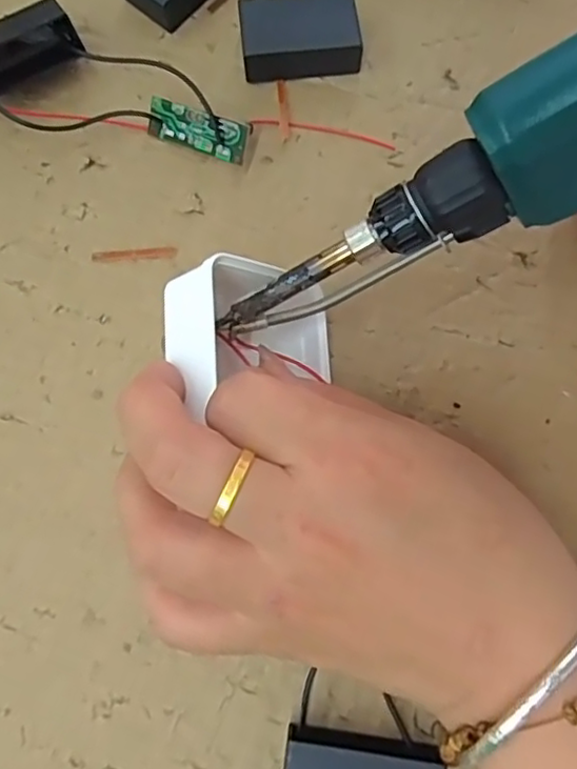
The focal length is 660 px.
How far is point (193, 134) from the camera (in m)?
0.256
